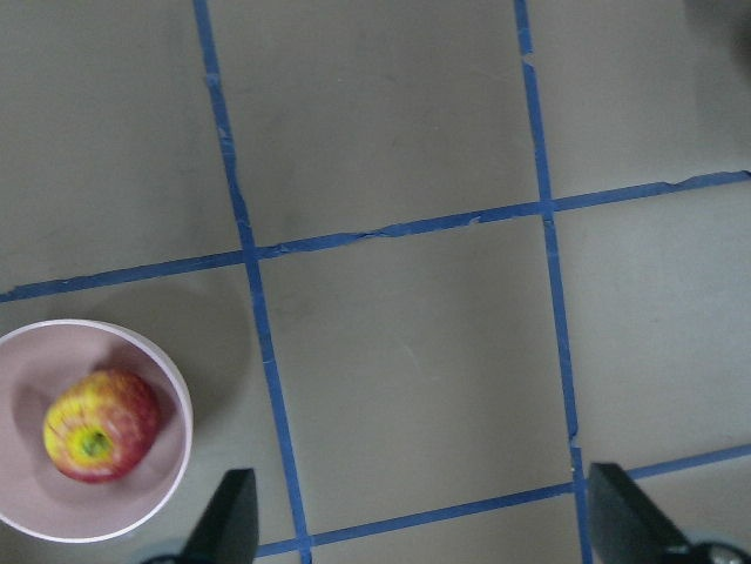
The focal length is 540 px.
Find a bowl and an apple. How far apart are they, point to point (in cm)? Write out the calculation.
Bowl: at (45, 355), depth ≈ 39.4 cm
Apple: at (102, 422), depth ≈ 35.5 cm
Offset in the image plane ≈ 7.3 cm
Depth offset = 39.4 − 35.5 = 3.9 cm
Distance = √(offset in the image plane² + depth offset²) = √(7.3² + 3.9²) = 8.3 cm
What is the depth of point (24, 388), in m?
0.398
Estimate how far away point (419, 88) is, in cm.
41.1
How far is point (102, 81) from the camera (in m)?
0.388
